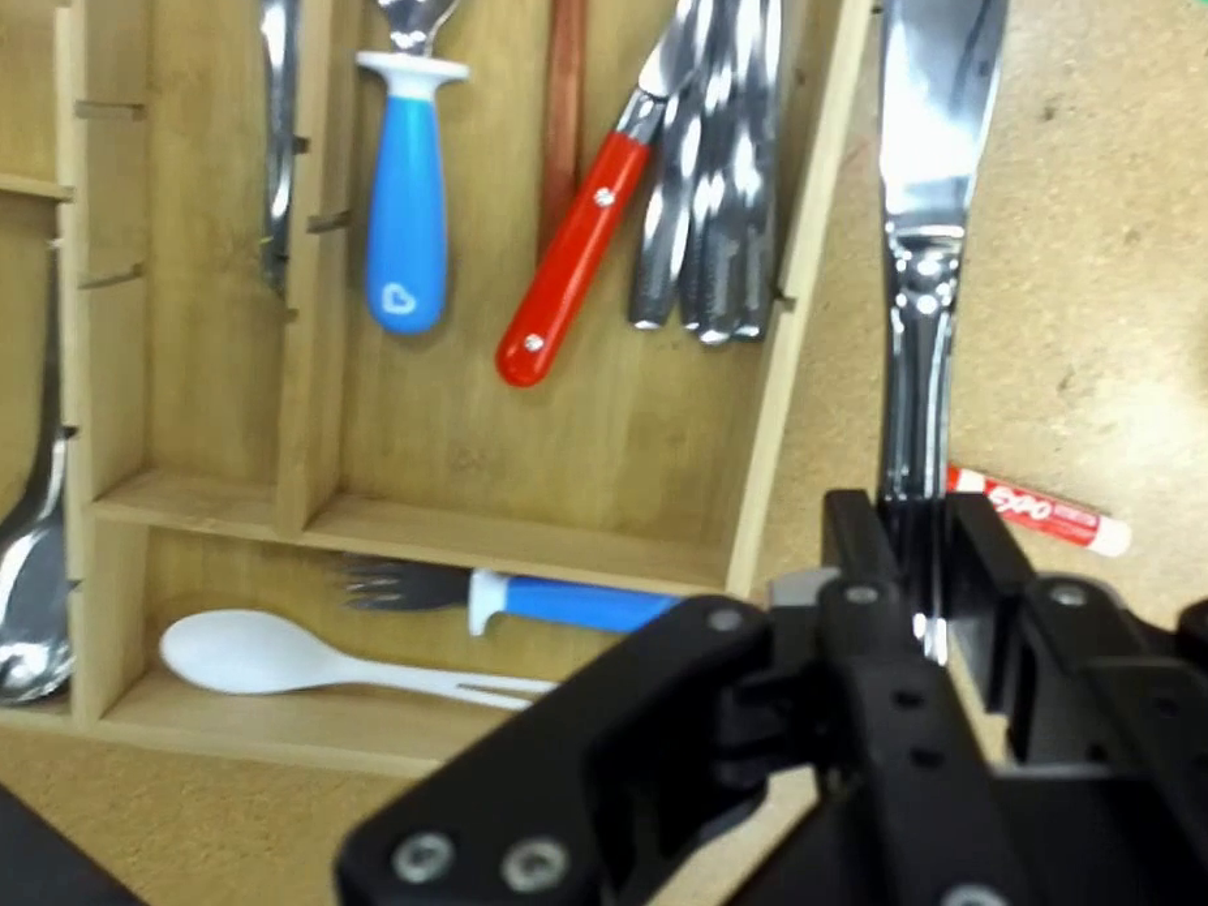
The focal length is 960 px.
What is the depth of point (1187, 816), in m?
0.080
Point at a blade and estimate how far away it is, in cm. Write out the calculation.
Pixel: (936, 63)
Edge pixels: (883, 94), (992, 102)
Apparent size = √((992 - 883)² + (102 - 94)²) = 109 px
Physical size ≈ 1.7 cm
Distance from the camera = focal length · physical size / apparent size = 960 · 1.7 / 109 = 15.0 cm
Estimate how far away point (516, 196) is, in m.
0.308
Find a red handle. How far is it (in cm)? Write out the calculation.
Pixel: (577, 249)
Edge pixels: (511, 384), (630, 140)
Apparent size = √((630 - 511)² + (384 - 140)²) = 271 px
Physical size ≈ 8.5 cm
Distance from the camera = focal length · physical size / apparent size = 960 · 8.5 / 271 = 30.1 cm
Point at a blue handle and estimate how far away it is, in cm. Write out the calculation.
Pixel: (409, 210)
Edge pixels: (404, 334), (412, 100)
Apparent size = √((412 - 404)² + (334 - 100)²) = 234 px
Physical size ≈ 7.1 cm
Distance from the camera = focal length · physical size / apparent size = 960 · 7.1 / 234 = 29.1 cm
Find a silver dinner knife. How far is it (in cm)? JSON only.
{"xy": [942, 119], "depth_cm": 15.1}
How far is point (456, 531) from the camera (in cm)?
33.0
